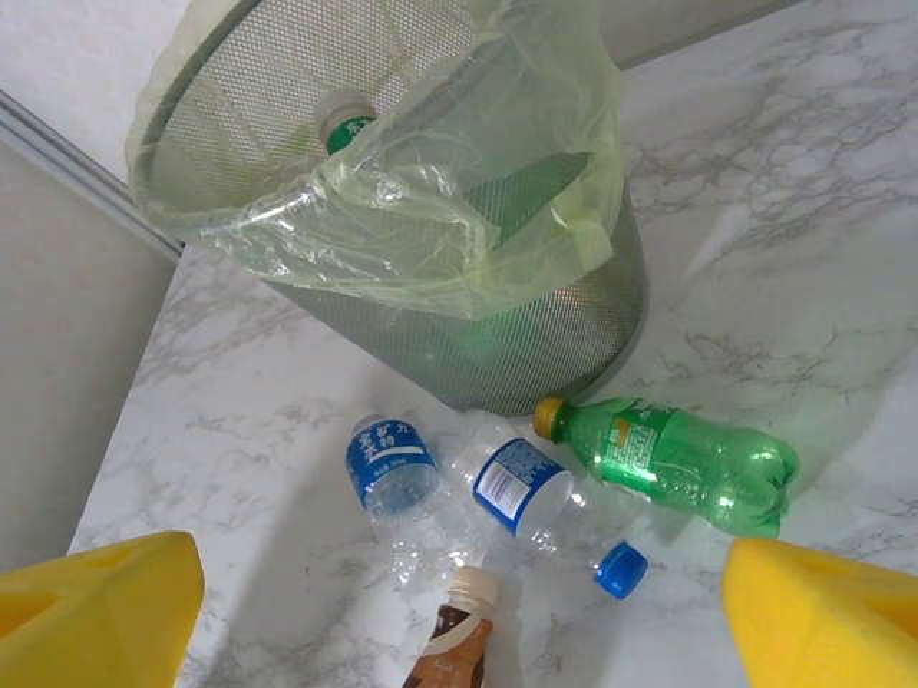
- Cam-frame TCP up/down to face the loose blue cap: down
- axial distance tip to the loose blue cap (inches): 6.9
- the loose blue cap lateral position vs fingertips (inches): 3.6 right
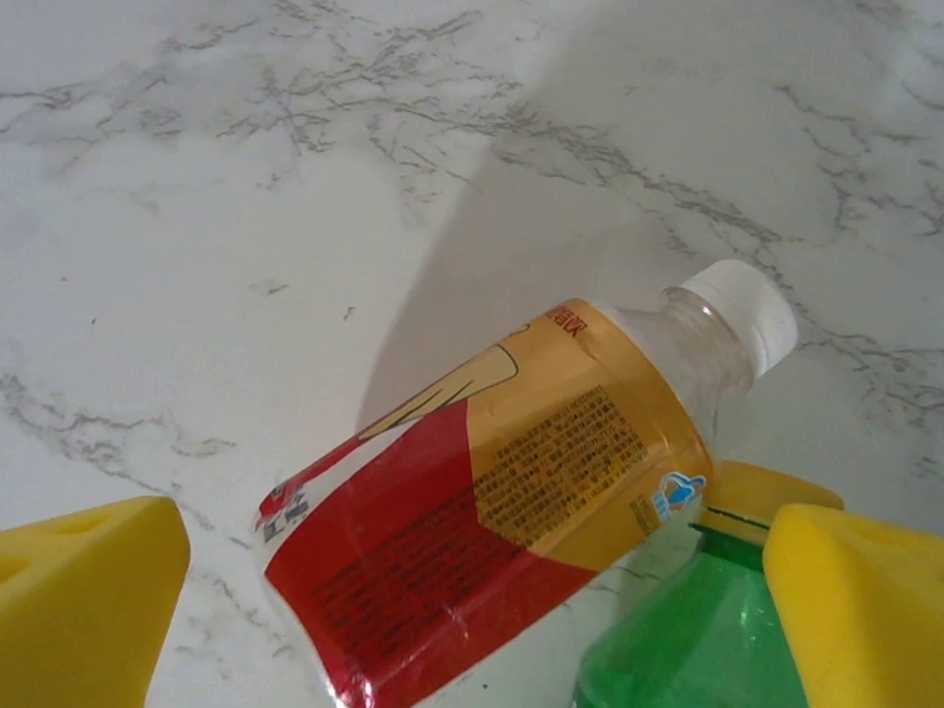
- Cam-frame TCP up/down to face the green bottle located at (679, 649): down
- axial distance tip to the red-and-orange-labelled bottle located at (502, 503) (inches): 0.7
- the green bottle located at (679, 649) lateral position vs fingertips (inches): 1.7 right
